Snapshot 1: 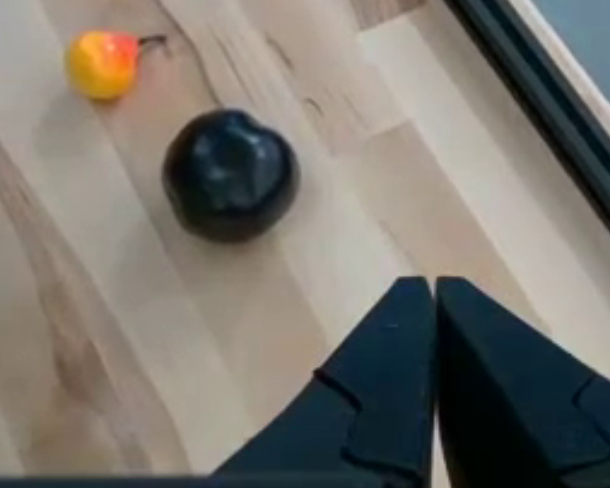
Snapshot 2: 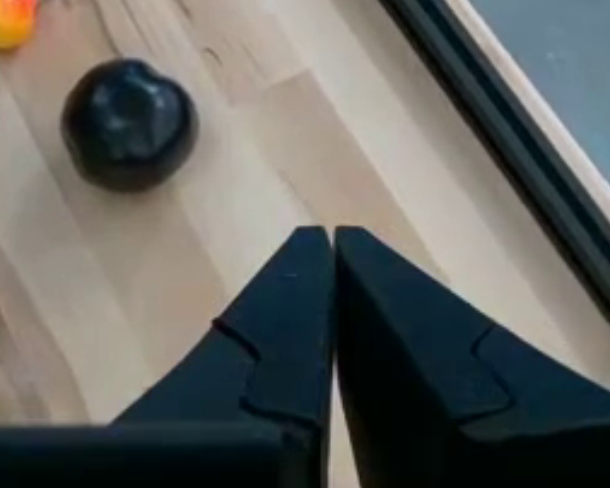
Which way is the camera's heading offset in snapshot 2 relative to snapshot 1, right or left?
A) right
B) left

A) right

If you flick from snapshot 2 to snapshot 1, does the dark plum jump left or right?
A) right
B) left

A) right

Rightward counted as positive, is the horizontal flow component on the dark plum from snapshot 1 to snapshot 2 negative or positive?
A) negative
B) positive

A) negative

